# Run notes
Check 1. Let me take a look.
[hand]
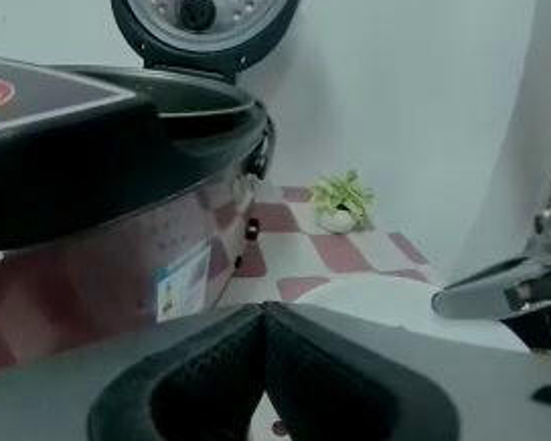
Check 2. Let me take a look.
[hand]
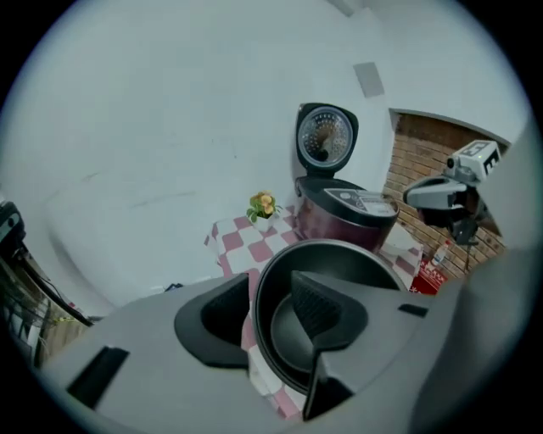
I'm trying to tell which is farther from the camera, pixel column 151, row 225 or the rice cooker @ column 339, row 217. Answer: Pixel column 151, row 225 is the farther one.
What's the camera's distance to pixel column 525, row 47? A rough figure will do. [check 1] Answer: That's 37 cm.
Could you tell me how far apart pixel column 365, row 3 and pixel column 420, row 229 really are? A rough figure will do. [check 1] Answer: Approximately 48 cm.
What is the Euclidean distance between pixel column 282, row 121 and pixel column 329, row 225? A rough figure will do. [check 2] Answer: I'd say 44 cm.
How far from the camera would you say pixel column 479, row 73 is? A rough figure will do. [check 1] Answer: The camera is 47 cm from pixel column 479, row 73.
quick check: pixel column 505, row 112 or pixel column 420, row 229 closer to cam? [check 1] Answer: pixel column 505, row 112
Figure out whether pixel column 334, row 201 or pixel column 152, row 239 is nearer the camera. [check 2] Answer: That would be pixel column 334, row 201.
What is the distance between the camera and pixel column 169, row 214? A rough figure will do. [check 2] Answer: About 41 cm.
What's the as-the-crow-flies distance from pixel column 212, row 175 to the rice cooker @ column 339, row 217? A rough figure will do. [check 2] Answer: About 42 cm apart.
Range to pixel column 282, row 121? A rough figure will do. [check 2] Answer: The depth is 45 cm.
